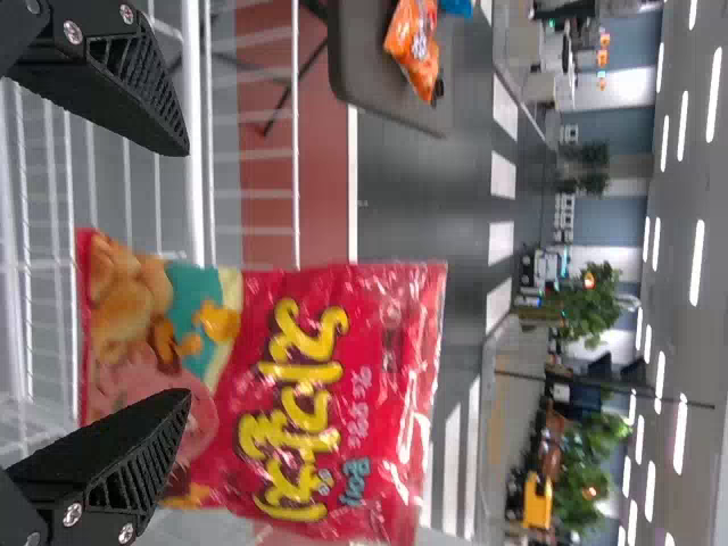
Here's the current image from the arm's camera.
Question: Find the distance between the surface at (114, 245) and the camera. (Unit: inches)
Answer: 11

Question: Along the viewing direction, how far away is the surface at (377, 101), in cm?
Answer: 101

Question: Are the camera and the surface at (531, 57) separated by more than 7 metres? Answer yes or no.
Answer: No

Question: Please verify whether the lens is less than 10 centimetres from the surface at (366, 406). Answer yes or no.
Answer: No

